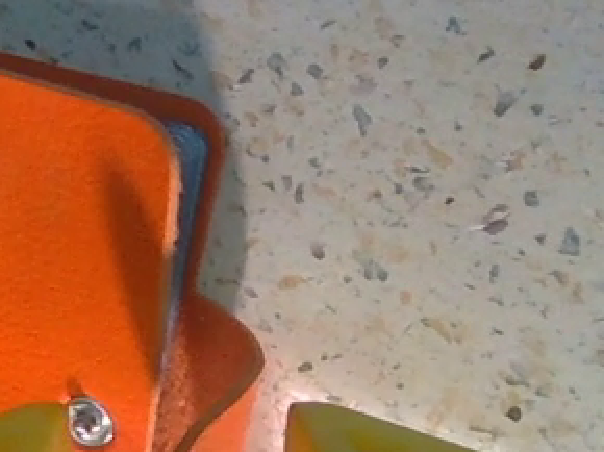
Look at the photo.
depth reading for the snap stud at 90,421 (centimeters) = 12.0
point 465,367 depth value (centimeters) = 12.6
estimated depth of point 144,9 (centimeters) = 12.6
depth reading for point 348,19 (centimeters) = 12.0
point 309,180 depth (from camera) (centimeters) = 12.5
